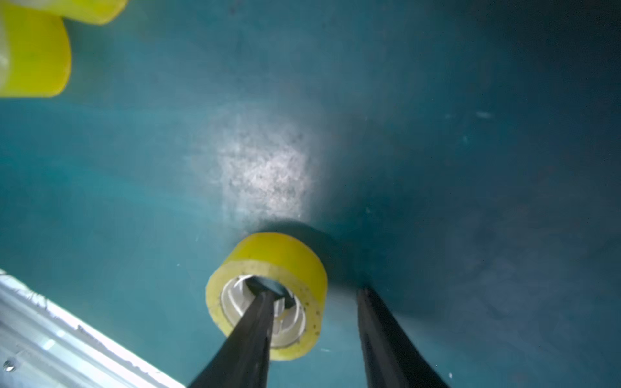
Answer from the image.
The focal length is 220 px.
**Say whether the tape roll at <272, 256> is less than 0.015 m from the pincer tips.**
no

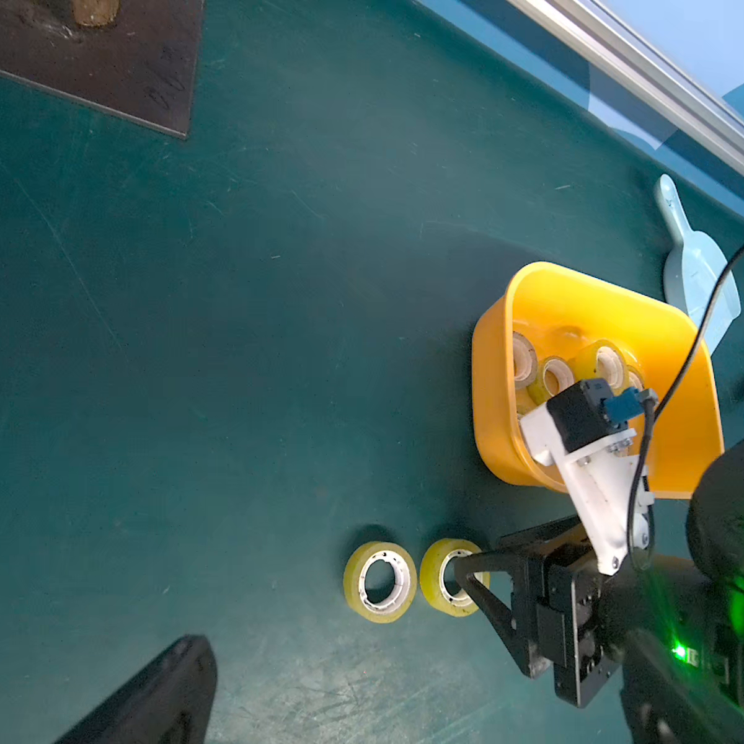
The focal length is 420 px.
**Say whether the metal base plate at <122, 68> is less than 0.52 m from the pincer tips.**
yes

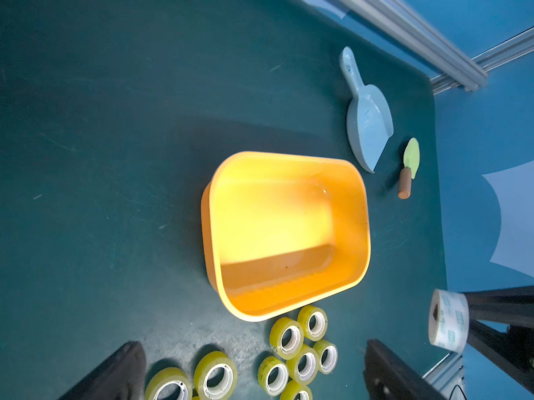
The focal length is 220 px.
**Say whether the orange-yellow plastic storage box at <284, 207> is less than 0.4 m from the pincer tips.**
yes

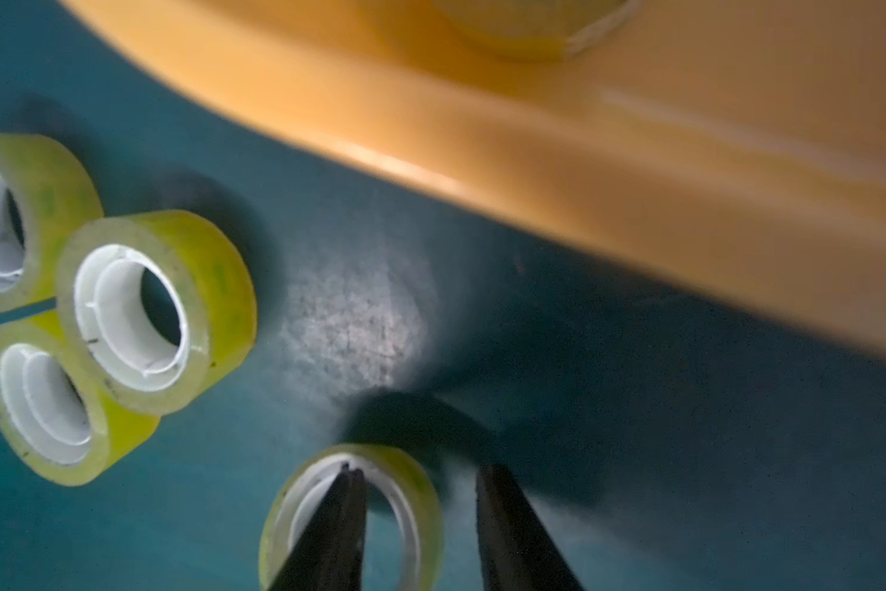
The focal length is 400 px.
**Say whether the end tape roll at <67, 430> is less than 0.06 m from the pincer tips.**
no

